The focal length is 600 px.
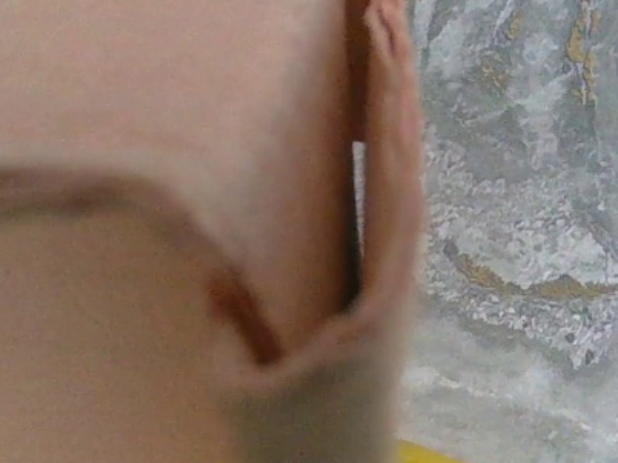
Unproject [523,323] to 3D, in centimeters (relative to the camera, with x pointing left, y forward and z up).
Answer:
(-4.6, 12.5, -2.0)

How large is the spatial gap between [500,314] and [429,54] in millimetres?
55

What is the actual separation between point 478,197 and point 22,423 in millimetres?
90

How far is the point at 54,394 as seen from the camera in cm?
9.1

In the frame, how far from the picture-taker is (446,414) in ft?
0.421

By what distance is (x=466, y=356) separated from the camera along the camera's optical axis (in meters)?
0.126

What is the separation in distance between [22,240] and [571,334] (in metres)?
0.107

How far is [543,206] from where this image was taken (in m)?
0.120

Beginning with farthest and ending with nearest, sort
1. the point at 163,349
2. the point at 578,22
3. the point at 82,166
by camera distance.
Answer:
the point at 578,22 > the point at 163,349 > the point at 82,166

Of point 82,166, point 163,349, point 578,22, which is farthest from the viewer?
point 578,22

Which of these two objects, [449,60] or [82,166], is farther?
[449,60]

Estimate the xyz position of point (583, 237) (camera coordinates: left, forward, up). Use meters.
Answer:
(-0.057, 0.122, -0.001)

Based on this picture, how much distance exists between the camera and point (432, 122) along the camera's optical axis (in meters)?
0.115

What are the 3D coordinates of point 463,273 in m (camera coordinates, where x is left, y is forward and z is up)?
(-0.032, 0.122, -0.009)

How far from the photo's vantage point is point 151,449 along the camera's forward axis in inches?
3.77

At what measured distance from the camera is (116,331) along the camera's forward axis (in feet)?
0.278

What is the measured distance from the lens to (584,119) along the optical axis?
0.117 metres

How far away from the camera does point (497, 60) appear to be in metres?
0.114

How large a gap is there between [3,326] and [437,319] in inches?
3.11

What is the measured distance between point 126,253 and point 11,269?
0.016 meters

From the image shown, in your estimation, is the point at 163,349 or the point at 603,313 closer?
the point at 163,349

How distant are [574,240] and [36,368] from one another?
10.2 centimetres
